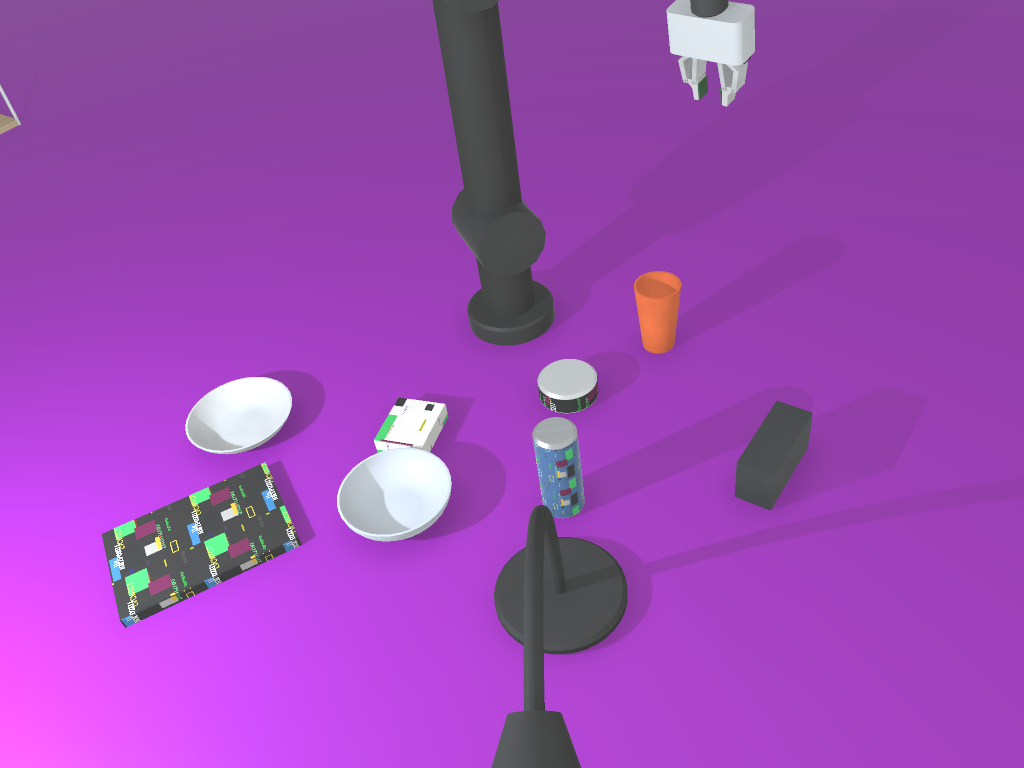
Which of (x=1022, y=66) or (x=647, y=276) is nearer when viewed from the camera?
(x=647, y=276)

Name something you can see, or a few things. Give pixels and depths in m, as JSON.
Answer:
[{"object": "bowl", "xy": [394, 494], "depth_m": 1.182}, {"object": "block", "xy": [773, 455], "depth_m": 1.072}]

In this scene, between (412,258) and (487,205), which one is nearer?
(487,205)

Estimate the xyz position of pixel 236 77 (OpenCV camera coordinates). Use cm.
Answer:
(-72.0, -80.1, 233.3)

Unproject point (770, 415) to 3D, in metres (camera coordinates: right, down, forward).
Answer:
(0.324, 0.040, 1.120)

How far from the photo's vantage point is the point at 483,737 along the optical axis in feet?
3.03

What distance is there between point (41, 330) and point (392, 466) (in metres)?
0.80

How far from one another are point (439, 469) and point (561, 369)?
0.24 meters

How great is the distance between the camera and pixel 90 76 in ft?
8.11

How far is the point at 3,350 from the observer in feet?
5.08

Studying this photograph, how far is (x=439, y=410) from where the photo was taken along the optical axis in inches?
49.52

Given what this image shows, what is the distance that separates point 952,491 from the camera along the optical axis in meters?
1.08

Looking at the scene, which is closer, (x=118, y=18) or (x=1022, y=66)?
(x=1022, y=66)

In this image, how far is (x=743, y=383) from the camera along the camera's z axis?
1.26 metres

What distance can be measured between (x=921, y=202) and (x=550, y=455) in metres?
0.91

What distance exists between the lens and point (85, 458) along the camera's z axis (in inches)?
51.81

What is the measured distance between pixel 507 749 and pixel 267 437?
2.409 feet

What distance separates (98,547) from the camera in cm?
118.4
